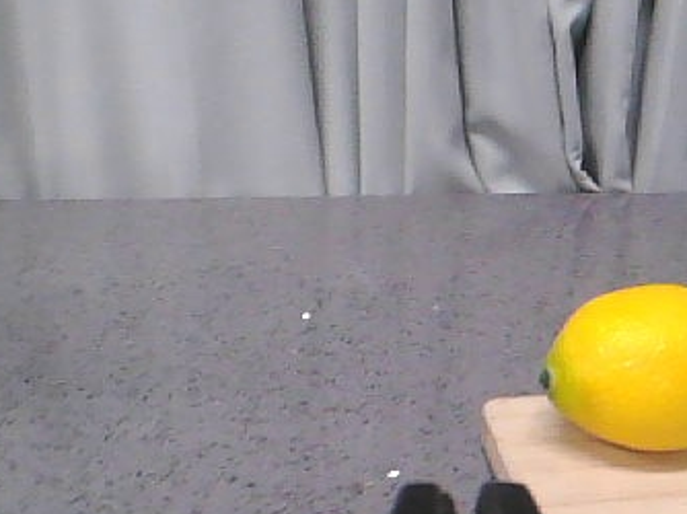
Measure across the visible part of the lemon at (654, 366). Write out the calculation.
Physical size ≈ 6.6 cm
Endpoints: (628, 446), (681, 286)
Size in the image = √((681 − 628)² + (446 − 286)²) = 169 px
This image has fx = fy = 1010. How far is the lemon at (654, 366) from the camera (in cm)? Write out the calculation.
Distance = focal length × physical size / size in the image = 1010 × 6.6 / 169 = 39.4 cm
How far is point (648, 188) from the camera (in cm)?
77.5
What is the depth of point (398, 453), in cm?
43.2
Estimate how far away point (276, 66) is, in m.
0.69
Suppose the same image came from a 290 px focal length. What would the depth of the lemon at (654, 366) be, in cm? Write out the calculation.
Distance = focal length × physical size / size in the image = 290 × 6.6 / 169 = 11.3 cm
